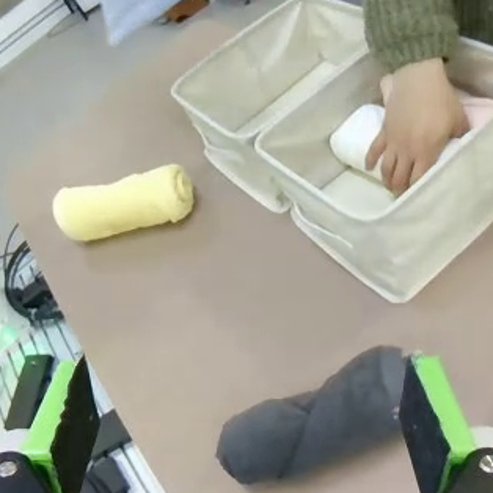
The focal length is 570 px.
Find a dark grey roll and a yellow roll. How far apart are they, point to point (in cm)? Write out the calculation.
Dark grey roll: at (283, 438), depth ≈ 49.1 cm
Yellow roll: at (149, 198), depth ≈ 80.7 cm
Gap in the image plane ≈ 28.2 cm
Depth gap = 80.7 − 49.1 = 31.6 cm
Straight-line distance = √(gap in the image plane² + depth gap²) = √(28.2² + 31.6²) = 42.4 cm
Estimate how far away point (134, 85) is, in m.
1.176
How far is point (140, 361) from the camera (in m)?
0.708
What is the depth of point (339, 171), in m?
0.766
